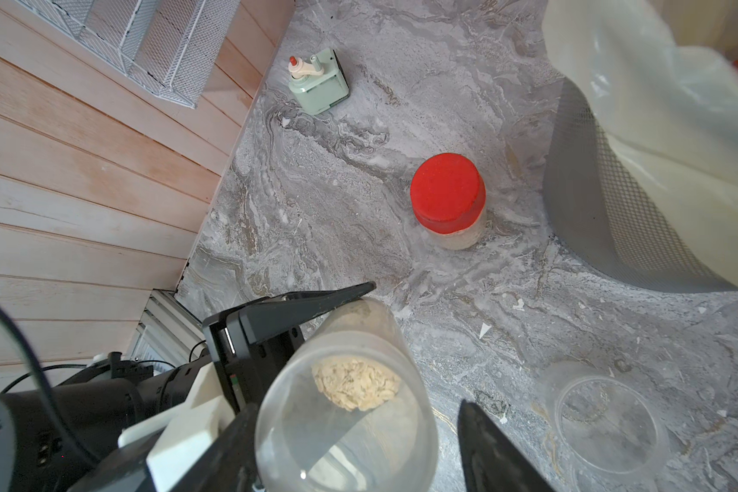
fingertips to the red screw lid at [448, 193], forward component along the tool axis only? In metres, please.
0.206 m ahead.
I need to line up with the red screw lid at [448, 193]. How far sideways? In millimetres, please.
77 mm right to line up with the red screw lid at [448, 193].
